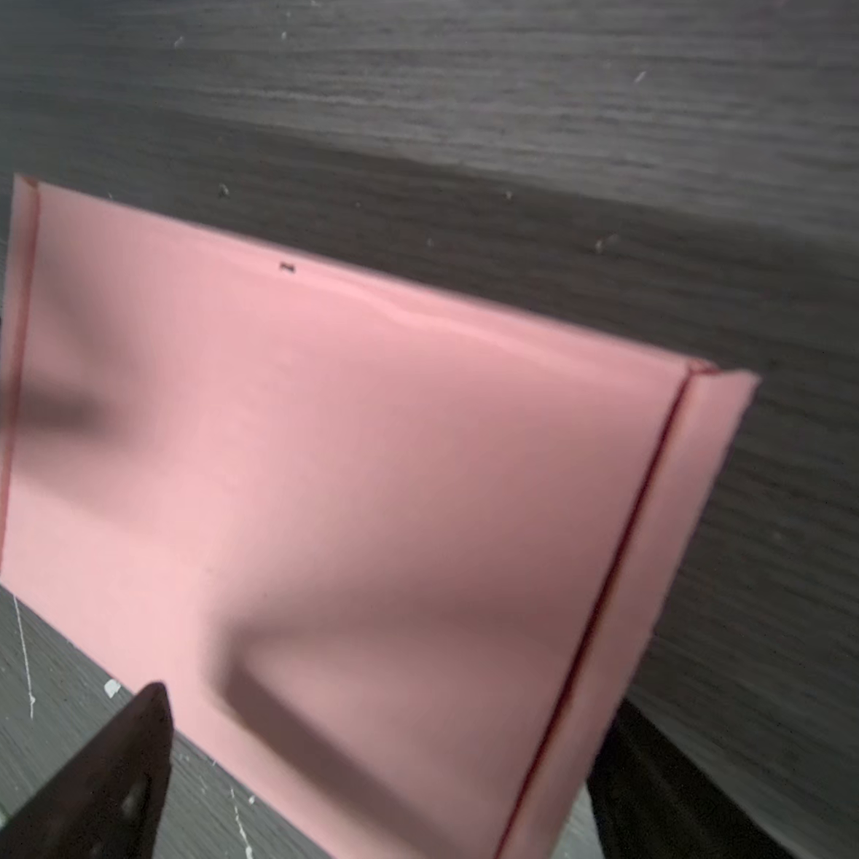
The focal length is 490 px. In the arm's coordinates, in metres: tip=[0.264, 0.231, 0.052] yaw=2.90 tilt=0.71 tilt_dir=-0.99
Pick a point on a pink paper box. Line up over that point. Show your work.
Pink paper box: at (347, 499)
Going straight down, the gripper lands at: (372, 705)
Error right in the picture ≈ 0.001 m
Error up in the picture ≈ 0.038 m
Picture right, in the arm's axes = (cos(yaw), sin(yaw)) = (cos(2.90), sin(2.90)) = (-0.971, 0.239)
Picture up, in the arm's axes = (-sin(yaw), cos(yaw)) = (-0.239, -0.971)
Move = error right × picture right + error up × picture up = 0.001 × (-0.971, 0.239) + 0.038 × (-0.239, -0.971) = (-0.010, -0.037) m
New position = tip + move = (0.264, 0.231) + (-0.010, -0.037) = (0.254, 0.194) m
Distance to move = √((-0.010)² + (-0.037)²) = 0.038 m
Lined up to begin with (within 0.02 m)? 0.038 ≥ 0.02, so no
